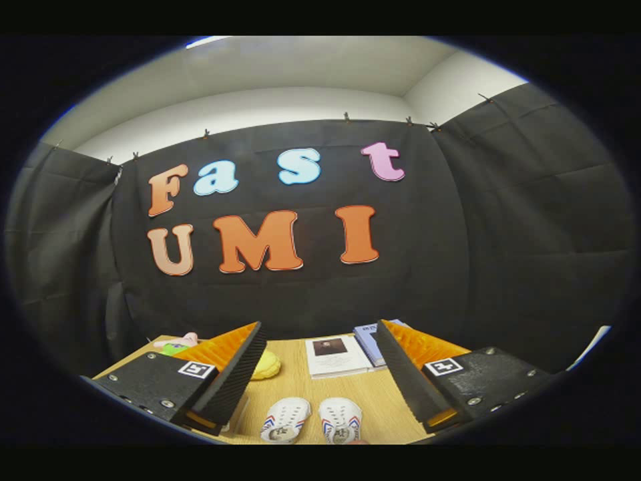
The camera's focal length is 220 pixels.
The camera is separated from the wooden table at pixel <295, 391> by 45 centimetres.
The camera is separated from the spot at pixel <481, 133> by 64 centimetres.
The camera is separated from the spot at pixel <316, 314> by 83 centimetres.
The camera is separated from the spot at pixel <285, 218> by 83 centimetres.
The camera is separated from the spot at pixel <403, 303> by 86 centimetres.
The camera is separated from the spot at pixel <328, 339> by 72 centimetres.
